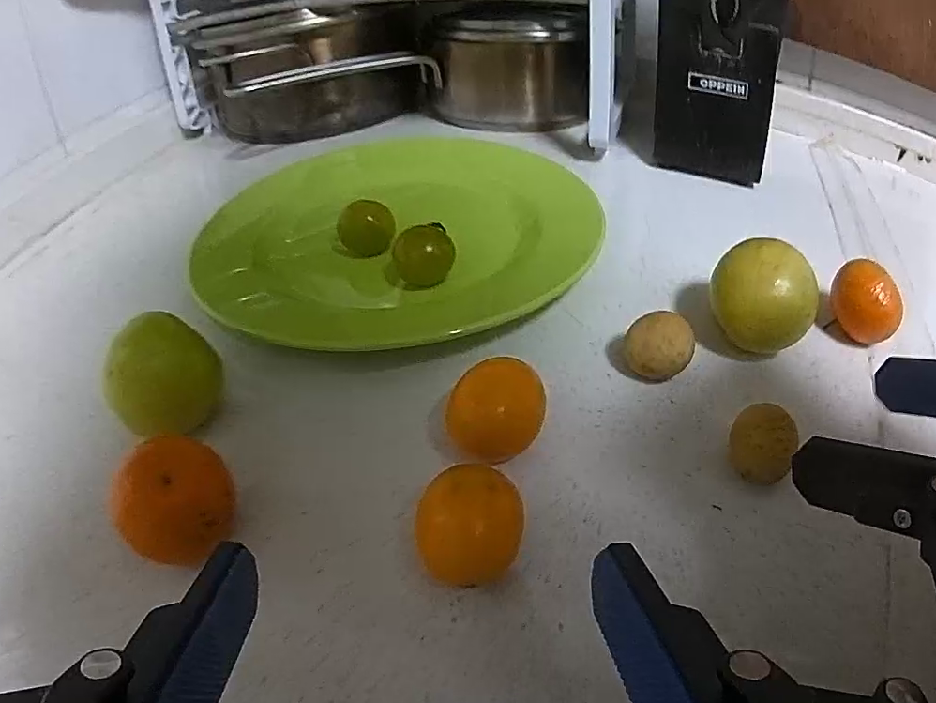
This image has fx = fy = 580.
If the arm was aimed at the black knife block at (717, 55) but stopped at the orange at (469, 525), on which side of its target did it miss, left or right? left
If the green fruit at (161, 374) were pushed sideways until it fit snugly against the black knife block at (717, 55), which way would it travel in the photo, left or right? right
Viewed in portrait after an anticlockwise quarter-turn, does the green fruit at (161, 374) lie toward the top or bottom? bottom
